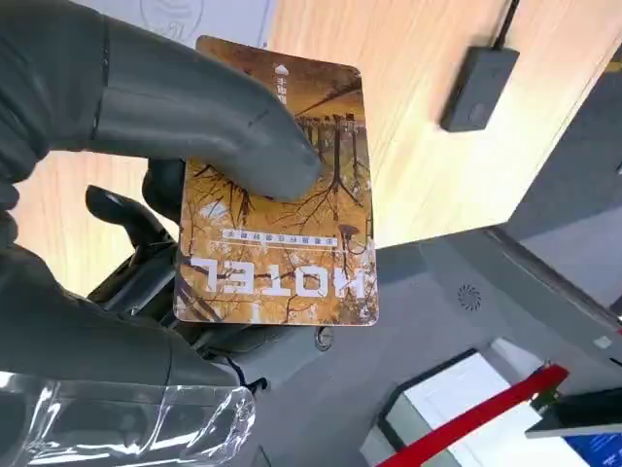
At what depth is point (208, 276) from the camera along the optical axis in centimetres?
10.2

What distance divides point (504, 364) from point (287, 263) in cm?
414.0

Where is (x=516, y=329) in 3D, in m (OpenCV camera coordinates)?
(0.634, 0.296, 1.301)

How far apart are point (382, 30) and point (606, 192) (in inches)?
132.83

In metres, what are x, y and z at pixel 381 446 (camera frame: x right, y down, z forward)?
(0.594, 1.796, 3.531)

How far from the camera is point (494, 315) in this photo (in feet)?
4.43

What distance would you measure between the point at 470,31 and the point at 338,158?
263mm

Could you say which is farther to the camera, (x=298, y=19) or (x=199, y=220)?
(x=298, y=19)

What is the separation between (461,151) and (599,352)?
1065 millimetres

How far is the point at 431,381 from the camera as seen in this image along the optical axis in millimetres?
3412

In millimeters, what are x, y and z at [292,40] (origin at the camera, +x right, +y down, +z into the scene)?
(-11, -112, 243)

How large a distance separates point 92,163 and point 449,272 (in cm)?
137.2

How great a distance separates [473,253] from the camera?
1420 mm

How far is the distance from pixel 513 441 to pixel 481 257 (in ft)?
7.51

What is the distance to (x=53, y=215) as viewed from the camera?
234 millimetres

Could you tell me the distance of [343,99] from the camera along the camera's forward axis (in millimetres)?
131

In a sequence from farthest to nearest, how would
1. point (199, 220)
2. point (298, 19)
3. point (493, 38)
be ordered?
point (493, 38), point (298, 19), point (199, 220)

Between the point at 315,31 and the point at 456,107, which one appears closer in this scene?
the point at 315,31

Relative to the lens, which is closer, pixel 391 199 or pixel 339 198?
pixel 339 198

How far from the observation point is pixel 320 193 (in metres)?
0.12

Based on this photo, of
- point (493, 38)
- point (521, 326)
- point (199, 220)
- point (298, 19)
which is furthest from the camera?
point (521, 326)

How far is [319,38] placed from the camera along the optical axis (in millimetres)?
252

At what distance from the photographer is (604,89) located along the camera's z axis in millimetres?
2069
